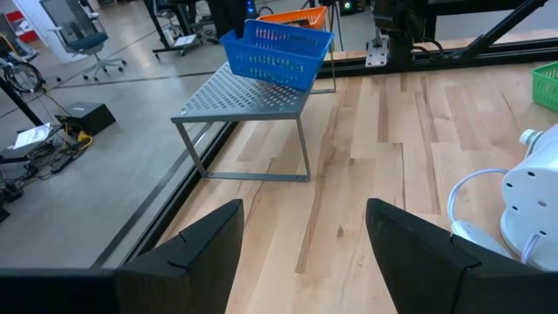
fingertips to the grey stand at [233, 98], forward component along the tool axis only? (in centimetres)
The grey stand at [233, 98] is 37 cm ahead.
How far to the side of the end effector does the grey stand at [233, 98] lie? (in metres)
Best guess: 0.09 m left.
